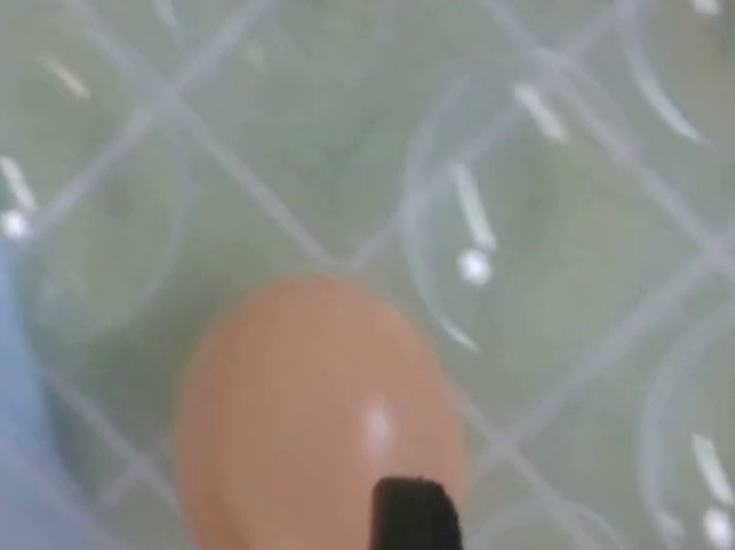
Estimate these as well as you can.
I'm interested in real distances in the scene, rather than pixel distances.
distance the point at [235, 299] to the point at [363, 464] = 1.5 in
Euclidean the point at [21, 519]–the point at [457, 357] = 3.3 in
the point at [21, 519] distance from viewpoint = 7.8 in
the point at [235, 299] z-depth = 7.8 in
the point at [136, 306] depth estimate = 7.8 in
